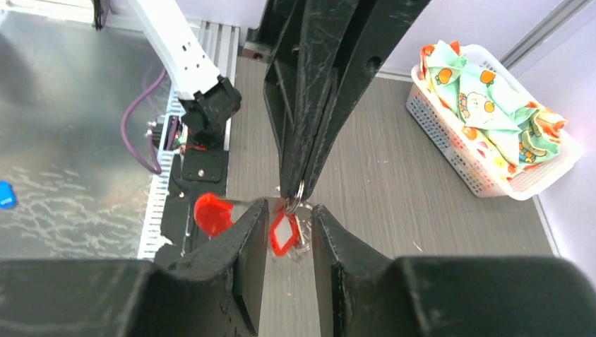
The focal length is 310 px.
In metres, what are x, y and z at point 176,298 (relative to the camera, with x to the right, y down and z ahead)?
(-0.017, 0.019, 0.043)

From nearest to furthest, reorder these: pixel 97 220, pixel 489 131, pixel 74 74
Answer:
1. pixel 97 220
2. pixel 74 74
3. pixel 489 131

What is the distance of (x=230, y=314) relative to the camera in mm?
64

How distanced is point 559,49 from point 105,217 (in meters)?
1.03

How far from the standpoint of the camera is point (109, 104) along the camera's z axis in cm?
58.0

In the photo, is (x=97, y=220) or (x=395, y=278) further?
(x=97, y=220)

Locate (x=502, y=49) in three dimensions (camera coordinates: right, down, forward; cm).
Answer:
(54.6, -31.9, 81.7)

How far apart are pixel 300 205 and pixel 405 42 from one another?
0.75m

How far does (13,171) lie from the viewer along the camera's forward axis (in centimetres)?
48.9

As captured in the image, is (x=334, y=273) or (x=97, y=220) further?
(x=97, y=220)

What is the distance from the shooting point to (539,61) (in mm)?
770

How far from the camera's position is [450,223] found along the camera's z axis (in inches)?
25.07

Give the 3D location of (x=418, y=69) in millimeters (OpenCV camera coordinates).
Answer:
(261, -214, 664)

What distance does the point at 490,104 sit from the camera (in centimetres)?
68.6

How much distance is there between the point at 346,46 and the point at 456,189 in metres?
0.64

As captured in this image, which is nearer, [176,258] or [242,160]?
[176,258]

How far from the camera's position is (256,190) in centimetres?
57.4

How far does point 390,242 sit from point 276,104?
0.47m

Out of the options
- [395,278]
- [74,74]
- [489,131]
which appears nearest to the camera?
[395,278]

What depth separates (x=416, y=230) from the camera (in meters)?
0.61

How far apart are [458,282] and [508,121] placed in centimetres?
80.1

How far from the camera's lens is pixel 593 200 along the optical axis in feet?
2.07

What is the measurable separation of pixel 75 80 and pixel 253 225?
662 mm
